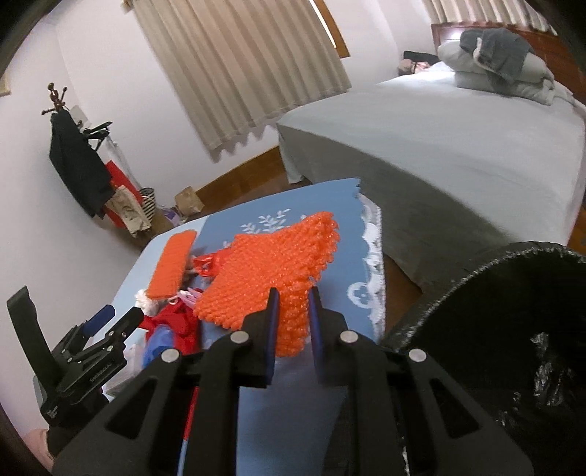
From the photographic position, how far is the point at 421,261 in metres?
0.56

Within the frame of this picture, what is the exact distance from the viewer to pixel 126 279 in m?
0.47

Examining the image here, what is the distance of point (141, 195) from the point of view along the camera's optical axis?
52.55 inches

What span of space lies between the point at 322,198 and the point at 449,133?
1.450 ft

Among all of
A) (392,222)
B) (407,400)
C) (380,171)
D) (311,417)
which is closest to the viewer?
(407,400)

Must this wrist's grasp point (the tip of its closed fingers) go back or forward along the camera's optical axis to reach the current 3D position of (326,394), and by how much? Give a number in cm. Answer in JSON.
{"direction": "forward", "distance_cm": 2.1}

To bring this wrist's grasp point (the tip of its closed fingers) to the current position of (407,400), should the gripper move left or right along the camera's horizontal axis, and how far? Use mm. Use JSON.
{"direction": "right", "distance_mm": 35}

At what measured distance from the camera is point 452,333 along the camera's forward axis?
0.489 feet

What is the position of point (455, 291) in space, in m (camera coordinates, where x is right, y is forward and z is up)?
(0.132, 0.147, -0.042)

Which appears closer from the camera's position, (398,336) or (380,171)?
(398,336)

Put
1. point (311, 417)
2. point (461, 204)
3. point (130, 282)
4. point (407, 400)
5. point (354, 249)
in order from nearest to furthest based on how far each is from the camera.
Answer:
point (407, 400)
point (311, 417)
point (354, 249)
point (461, 204)
point (130, 282)

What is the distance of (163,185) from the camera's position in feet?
6.21

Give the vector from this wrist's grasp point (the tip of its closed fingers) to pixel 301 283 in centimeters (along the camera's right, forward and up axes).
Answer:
(0.3, 1.7, 0.8)

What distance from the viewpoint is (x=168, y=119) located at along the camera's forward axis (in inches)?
62.69

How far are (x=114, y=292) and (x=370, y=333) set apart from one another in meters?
1.57

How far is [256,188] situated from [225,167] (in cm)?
43.4

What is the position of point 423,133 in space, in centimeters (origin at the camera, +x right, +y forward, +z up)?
(35.7, 49.5, 29.7)

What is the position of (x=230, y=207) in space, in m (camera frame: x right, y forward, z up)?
(-0.563, 1.901, 0.291)

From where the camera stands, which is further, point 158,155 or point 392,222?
point 158,155

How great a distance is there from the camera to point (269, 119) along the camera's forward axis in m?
1.89

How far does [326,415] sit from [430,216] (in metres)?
0.46

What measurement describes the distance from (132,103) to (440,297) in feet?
7.82

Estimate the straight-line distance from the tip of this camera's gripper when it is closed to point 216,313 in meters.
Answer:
0.08

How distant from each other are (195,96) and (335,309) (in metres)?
2.09

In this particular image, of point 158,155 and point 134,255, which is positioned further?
point 158,155

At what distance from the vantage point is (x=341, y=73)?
1713 millimetres

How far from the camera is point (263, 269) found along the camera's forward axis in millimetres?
176
